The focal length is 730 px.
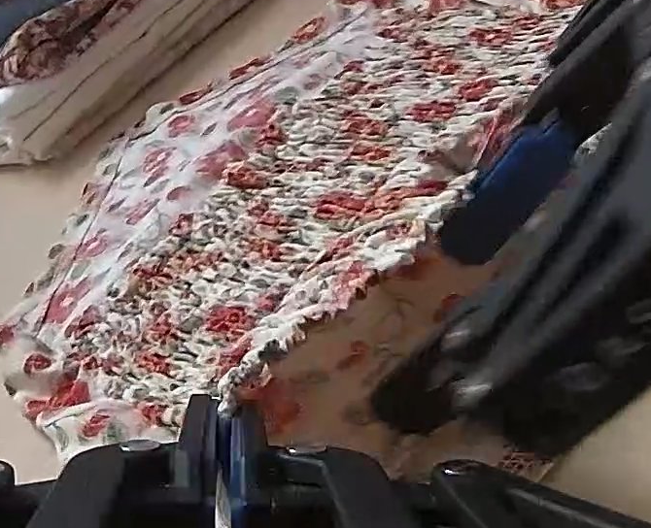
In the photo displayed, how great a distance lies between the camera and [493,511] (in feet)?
0.290

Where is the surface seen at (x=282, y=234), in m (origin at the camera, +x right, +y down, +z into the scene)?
(-0.017, -0.012, 0.294)

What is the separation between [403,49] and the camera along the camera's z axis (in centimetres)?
36.9

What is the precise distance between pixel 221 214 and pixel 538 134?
182mm

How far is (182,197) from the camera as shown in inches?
13.80

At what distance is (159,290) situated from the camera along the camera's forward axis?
0.999 feet

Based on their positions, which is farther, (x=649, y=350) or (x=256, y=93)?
(x=256, y=93)

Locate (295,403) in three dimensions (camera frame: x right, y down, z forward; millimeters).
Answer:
(-6, 32, 166)

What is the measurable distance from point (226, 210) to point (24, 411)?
126 mm

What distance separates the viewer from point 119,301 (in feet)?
1.003

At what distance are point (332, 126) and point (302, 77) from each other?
0.077 metres

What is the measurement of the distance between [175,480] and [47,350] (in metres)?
0.212

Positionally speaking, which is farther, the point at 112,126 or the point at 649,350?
the point at 112,126

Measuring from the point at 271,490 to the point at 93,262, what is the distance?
0.902 feet

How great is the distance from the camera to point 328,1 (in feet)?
1.610

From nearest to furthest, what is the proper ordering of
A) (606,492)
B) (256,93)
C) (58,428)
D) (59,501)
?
(59,501)
(606,492)
(58,428)
(256,93)

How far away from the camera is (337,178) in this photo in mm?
311

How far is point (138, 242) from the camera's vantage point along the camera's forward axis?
33.8 centimetres

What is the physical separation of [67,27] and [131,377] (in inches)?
11.96

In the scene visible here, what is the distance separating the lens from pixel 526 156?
177 millimetres

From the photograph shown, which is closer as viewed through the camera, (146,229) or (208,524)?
(208,524)

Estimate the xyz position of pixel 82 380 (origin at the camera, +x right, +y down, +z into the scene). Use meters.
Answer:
(-0.096, 0.047, 0.276)

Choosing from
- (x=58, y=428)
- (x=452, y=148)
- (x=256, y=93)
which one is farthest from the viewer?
(x=256, y=93)
